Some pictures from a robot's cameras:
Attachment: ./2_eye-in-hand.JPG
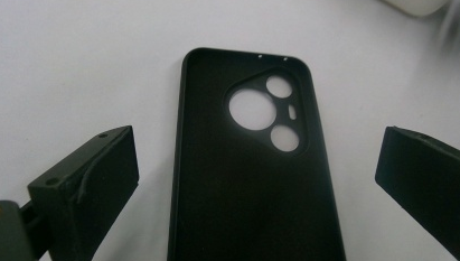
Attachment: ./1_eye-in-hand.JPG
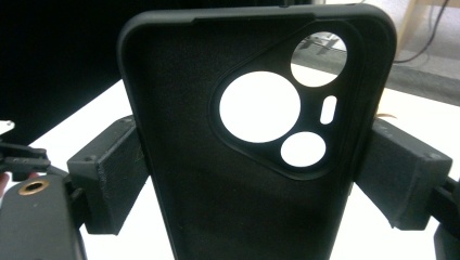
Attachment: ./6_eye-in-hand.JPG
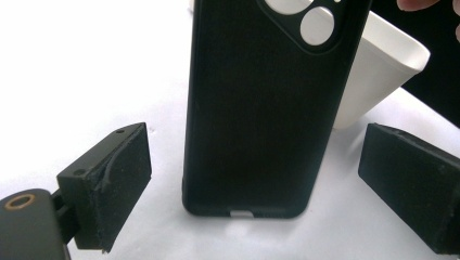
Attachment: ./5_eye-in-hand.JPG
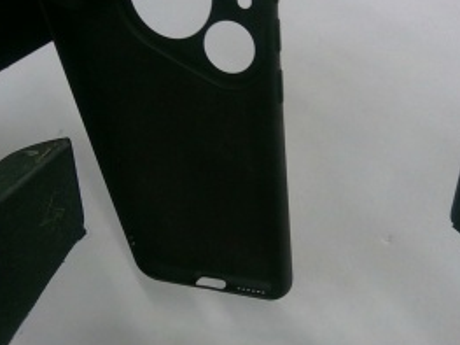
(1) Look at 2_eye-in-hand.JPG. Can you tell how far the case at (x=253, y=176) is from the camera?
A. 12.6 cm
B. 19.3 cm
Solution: A
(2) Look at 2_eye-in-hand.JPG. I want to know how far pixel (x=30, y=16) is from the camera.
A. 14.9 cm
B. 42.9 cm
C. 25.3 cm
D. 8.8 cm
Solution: A
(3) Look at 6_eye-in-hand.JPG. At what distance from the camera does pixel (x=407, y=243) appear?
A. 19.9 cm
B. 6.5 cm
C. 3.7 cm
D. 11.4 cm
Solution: A
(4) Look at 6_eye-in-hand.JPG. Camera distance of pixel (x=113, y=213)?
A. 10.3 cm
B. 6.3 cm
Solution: B
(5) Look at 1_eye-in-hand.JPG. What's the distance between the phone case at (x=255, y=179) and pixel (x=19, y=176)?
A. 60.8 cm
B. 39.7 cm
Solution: B
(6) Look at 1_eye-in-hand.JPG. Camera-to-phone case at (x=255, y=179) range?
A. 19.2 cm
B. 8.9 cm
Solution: B
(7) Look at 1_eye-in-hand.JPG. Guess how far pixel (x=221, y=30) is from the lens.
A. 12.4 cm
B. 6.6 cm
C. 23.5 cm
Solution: B
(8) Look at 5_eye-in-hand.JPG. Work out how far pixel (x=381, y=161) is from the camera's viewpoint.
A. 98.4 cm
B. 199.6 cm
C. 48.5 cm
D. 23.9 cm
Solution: D
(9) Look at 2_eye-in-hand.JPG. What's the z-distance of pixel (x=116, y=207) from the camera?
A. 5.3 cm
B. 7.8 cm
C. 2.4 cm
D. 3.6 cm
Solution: B
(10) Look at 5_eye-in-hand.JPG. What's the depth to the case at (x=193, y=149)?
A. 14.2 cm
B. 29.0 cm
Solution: A
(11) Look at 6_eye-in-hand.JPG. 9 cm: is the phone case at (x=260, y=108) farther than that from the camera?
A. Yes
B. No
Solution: A
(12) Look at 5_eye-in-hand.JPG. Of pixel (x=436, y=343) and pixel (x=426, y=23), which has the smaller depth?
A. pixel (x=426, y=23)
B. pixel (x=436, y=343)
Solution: B
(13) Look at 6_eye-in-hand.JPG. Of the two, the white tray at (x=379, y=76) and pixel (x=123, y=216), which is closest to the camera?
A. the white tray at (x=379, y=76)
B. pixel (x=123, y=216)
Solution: B
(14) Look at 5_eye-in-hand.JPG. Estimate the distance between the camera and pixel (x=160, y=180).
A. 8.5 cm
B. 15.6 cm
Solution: B
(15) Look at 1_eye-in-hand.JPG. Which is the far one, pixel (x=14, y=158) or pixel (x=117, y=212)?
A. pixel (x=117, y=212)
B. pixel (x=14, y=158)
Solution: B
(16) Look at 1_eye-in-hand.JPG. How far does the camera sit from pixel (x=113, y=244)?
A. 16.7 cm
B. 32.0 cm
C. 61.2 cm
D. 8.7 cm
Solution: B
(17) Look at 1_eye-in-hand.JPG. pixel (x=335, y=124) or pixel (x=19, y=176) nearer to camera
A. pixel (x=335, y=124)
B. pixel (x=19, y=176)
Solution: A
